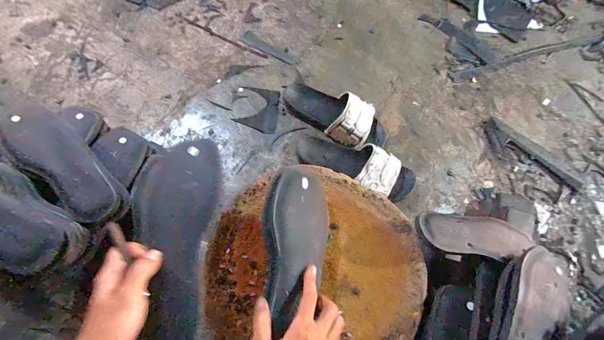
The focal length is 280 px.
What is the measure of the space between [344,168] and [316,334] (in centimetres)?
34.9

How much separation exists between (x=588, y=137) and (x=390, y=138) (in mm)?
509

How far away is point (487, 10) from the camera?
0.836m

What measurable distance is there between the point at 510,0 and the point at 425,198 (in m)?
0.717

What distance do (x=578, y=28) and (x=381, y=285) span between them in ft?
3.272

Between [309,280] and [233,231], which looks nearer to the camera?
[309,280]

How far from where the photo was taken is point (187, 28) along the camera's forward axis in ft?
2.548

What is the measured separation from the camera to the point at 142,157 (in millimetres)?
511

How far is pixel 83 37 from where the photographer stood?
724 millimetres

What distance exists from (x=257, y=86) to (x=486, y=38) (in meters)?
0.686

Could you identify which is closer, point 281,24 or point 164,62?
point 164,62

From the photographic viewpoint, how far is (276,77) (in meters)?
0.701

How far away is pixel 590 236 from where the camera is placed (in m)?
0.604

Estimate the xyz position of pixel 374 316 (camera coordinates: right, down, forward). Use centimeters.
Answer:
(11.5, 23.3, 44.1)

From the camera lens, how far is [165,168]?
53.9cm

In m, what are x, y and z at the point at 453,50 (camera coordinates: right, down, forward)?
(0.432, -0.339, 0.788)

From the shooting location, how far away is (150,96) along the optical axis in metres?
0.655

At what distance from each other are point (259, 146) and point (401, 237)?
349 mm

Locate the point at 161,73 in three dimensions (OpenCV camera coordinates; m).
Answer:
(-0.350, -0.240, 0.690)

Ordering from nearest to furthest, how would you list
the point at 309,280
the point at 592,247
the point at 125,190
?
the point at 309,280
the point at 125,190
the point at 592,247

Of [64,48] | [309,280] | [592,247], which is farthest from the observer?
[64,48]

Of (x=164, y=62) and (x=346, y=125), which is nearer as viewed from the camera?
(x=346, y=125)

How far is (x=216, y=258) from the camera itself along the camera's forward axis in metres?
0.460
